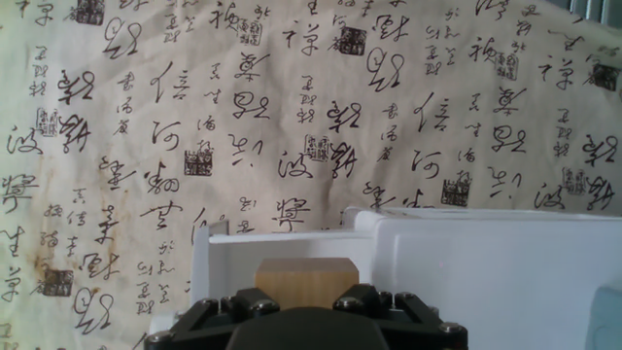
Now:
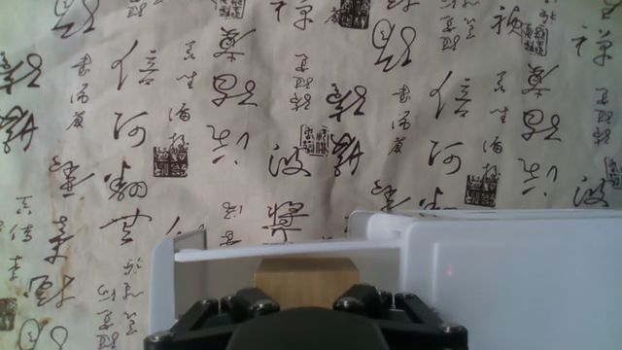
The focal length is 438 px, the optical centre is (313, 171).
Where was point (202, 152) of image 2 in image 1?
[224, 155]
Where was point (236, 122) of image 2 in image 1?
[252, 132]
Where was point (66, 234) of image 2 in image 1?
[112, 220]
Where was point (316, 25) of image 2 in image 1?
[320, 52]
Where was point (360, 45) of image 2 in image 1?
[356, 69]
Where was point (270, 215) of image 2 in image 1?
[279, 209]
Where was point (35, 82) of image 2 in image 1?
[88, 94]
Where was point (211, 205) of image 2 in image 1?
[230, 199]
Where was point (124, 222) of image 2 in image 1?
[160, 211]
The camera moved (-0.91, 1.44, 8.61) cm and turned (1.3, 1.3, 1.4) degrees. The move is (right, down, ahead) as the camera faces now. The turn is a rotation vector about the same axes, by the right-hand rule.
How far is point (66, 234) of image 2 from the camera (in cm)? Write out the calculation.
Match in image 1: (112, 220)
Lens distortion: small
With the camera's turn undone = (112, 220) rotated by (-1.3, -1.3, -1.4) degrees = (101, 236)
Shift in x = 101 - 66 = 35 px
Pixels from centre = 101 - 313 = -212 px
Depth = (focal length * move right - pixels from centre * move ahead) / shift = (438 * (-0.91) - (-212) * 8.61) / 35 = (-398.58 - (-1825.32)) / 35 = 1426.74 / 35 = 40.8 cm
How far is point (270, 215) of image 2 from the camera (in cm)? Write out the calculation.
Match in image 1: (279, 209)
Lens distortion: small
With the camera's turn undone = (279, 209) rotated by (-1.3, -1.3, -1.4) degrees = (270, 220)
Shift in y = 220 - 215 = 5 px, too small to triangulate
Estimated depth: about 40.4 cm
